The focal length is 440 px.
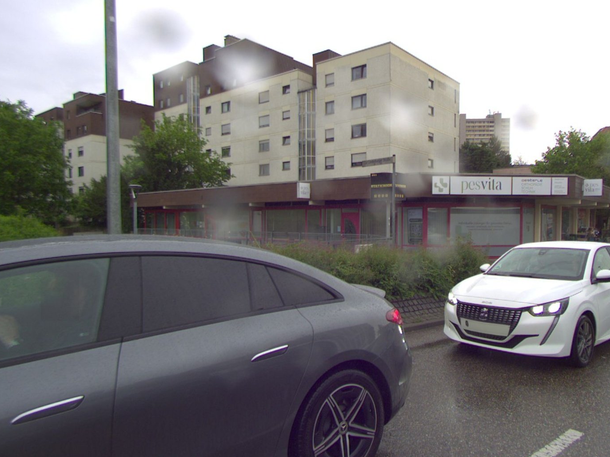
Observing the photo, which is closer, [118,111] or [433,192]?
[118,111]

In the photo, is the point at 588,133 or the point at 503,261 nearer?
the point at 503,261

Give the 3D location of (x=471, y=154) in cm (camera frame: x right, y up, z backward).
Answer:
(2563, 1102, -6607)

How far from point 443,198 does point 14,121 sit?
115 ft

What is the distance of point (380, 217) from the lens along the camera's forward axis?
23133 millimetres

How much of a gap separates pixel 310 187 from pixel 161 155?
20168 millimetres

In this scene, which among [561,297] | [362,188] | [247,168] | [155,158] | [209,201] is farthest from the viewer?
[247,168]

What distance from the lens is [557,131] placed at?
1725 inches

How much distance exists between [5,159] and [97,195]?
21.5m

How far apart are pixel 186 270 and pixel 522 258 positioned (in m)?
6.29

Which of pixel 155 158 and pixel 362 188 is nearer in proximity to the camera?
pixel 362 188

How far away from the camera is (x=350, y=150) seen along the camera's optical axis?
4313 cm

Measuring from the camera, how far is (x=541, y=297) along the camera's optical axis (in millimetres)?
4832

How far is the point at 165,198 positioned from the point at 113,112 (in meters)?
29.9

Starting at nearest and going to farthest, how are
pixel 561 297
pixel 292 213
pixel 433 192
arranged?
pixel 561 297, pixel 433 192, pixel 292 213

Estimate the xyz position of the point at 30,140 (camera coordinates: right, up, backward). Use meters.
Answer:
(-22.46, 6.94, -38.13)

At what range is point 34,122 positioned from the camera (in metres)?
39.2

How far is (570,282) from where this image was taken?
16.6 ft

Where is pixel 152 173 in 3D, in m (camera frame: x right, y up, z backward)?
(-13.17, 4.59, -39.39)

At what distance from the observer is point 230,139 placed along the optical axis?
55773 millimetres

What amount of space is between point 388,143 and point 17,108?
35833 millimetres

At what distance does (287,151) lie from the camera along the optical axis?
49012 mm

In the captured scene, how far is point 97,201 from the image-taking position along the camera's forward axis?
58.3 meters
